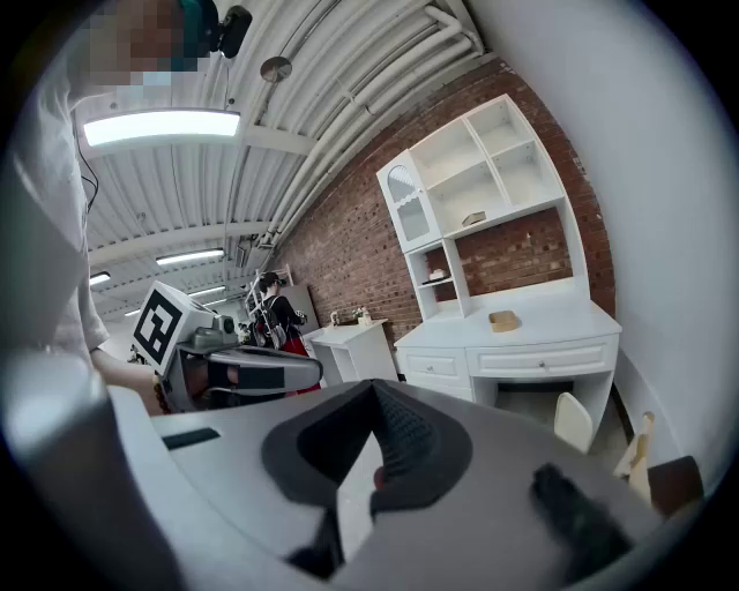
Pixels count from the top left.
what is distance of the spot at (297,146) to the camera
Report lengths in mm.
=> About 1496 mm.
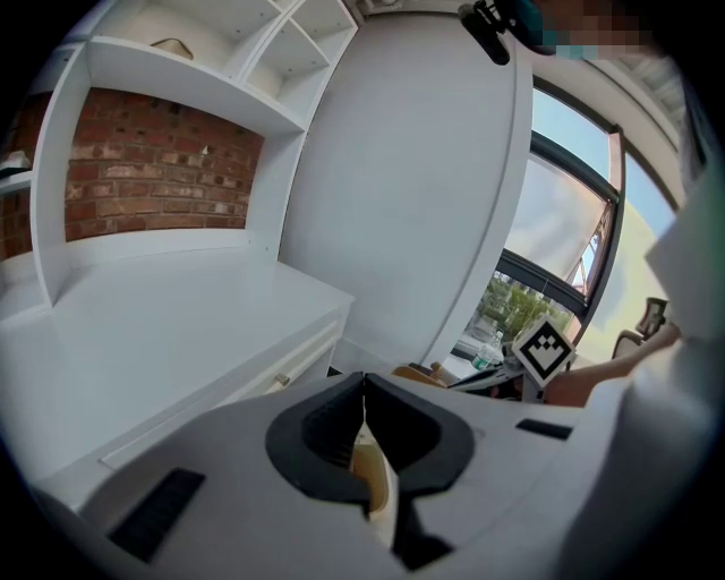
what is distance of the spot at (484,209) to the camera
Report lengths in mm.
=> About 628 mm.
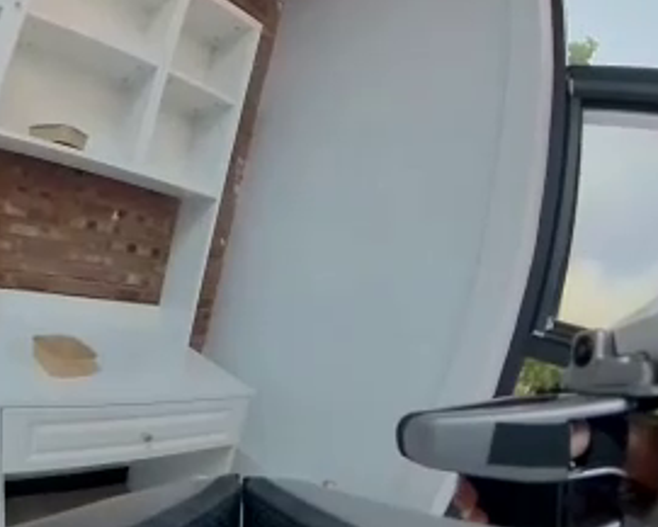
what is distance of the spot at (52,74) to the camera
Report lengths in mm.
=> About 888 mm.
